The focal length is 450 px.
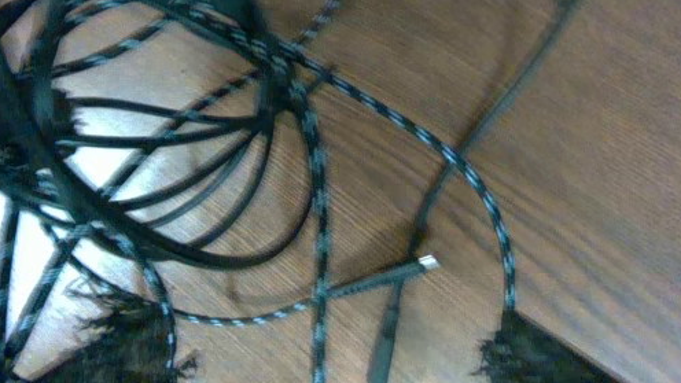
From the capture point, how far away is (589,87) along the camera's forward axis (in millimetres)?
191

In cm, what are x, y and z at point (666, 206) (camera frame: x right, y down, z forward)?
(13.6, 0.6, 18.6)

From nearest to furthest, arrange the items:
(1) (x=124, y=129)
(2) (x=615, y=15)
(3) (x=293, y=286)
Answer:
1. (2) (x=615, y=15)
2. (3) (x=293, y=286)
3. (1) (x=124, y=129)

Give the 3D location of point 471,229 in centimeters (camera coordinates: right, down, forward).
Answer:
(6.0, 1.7, 20.7)

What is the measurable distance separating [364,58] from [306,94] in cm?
3.3

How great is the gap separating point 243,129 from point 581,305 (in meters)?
0.179

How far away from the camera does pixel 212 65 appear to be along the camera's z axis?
237 millimetres

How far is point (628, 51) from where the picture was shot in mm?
186

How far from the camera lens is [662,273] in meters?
0.188

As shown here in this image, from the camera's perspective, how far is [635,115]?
7.36 inches

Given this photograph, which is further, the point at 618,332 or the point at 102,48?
the point at 102,48

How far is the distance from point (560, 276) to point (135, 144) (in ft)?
0.736

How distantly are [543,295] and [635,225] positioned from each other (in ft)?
0.158

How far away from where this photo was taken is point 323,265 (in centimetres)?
22.6

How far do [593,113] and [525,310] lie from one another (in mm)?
92

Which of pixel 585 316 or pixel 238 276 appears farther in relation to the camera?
pixel 238 276

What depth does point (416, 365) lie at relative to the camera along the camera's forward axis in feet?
0.712

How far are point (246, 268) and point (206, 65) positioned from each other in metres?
0.111

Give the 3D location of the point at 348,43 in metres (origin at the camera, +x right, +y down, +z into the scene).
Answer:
(0.004, -0.073, 0.217)

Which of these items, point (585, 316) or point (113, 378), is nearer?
point (113, 378)

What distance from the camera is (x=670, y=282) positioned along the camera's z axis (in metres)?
0.187

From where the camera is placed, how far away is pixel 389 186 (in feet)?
0.708

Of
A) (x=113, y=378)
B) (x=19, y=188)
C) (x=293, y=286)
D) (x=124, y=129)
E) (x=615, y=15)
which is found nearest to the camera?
(x=113, y=378)
